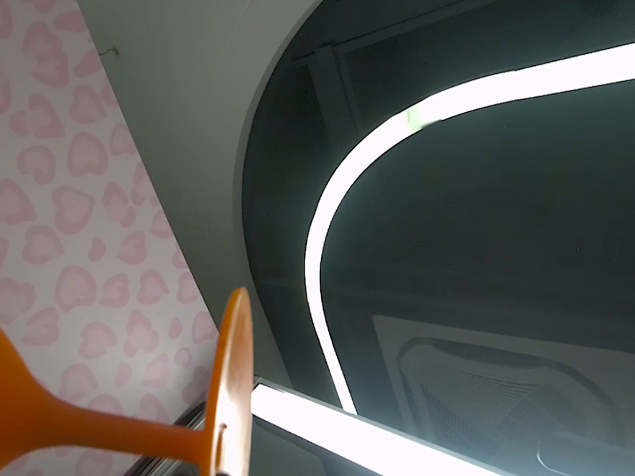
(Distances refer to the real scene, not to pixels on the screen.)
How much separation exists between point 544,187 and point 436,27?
0.711 m

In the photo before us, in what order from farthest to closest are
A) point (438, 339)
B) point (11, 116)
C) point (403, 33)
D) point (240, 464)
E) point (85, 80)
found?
point (438, 339) > point (403, 33) > point (85, 80) > point (11, 116) > point (240, 464)

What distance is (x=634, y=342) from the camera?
190.0 cm

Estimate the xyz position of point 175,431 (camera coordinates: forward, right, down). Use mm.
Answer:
(98, -30, 38)

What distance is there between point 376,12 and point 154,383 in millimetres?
1801

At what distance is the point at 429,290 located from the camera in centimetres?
228.7

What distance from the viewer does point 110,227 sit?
2.455 feet

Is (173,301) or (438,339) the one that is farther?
(438,339)

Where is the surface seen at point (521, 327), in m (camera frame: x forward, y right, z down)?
(2.069, 0.726, 0.313)

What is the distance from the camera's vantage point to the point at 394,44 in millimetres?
2207

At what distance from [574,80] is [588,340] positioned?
907mm

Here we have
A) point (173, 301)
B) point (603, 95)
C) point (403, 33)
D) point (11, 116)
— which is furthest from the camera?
point (403, 33)

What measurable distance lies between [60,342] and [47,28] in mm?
453

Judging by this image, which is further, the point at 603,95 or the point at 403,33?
the point at 403,33

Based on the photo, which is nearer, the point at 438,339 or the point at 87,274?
the point at 87,274

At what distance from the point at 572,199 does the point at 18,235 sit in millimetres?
1898

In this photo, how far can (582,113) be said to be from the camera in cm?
186.1

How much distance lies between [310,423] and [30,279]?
481mm

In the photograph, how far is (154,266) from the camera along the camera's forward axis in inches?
32.14

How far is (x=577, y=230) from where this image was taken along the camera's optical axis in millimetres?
2036

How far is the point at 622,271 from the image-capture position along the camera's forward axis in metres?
1.958

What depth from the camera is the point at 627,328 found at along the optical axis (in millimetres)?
1914

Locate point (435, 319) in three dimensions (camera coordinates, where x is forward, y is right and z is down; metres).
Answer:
(2.254, 0.466, 0.325)
